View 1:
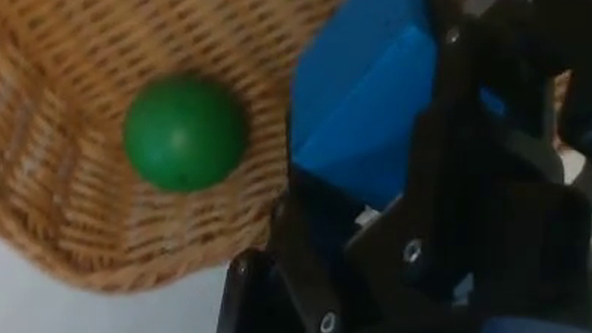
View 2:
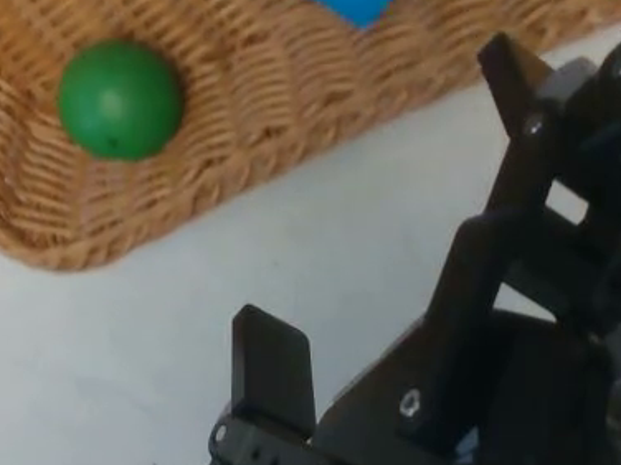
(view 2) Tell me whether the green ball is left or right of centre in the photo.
Left.

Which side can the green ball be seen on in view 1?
Left.

